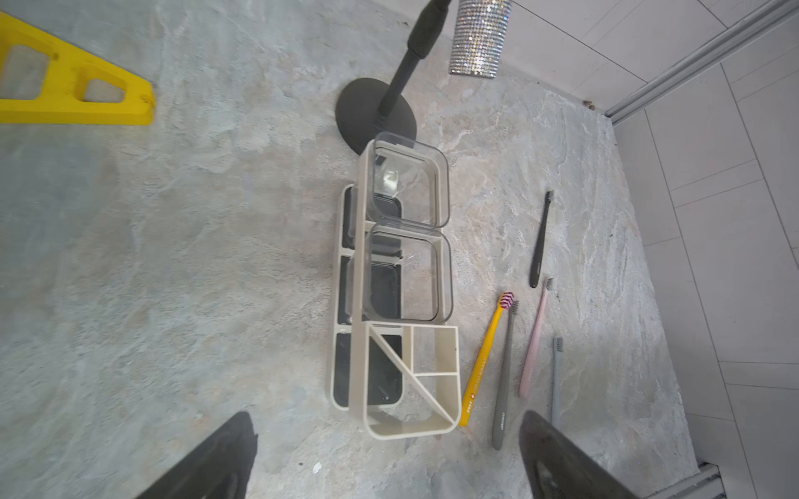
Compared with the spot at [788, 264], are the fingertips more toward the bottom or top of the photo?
The fingertips are nearer the bottom of the photo than the spot at [788, 264].

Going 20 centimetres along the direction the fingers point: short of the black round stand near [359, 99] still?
Yes.

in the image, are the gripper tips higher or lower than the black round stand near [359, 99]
The gripper tips are lower in the image.

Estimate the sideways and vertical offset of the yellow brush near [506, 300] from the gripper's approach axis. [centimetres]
Aligning the claw with the yellow brush near [506, 300] in the gripper's frame takes 16.2 centimetres to the right and 13.0 centimetres down.

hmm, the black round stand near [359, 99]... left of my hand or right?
Pretty sure it's left.

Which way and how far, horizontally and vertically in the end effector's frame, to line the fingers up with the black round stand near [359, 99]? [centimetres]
It's 3.6 centimetres to the left and 10.0 centimetres up.

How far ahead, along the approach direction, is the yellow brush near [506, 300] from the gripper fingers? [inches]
Roughly 10.1 inches.

